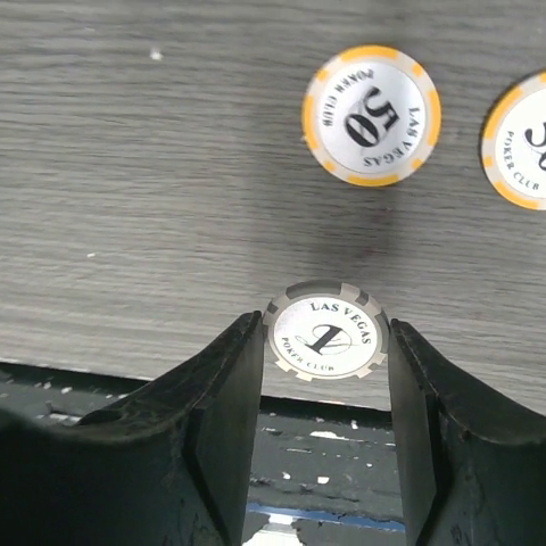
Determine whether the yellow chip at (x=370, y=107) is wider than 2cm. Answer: yes
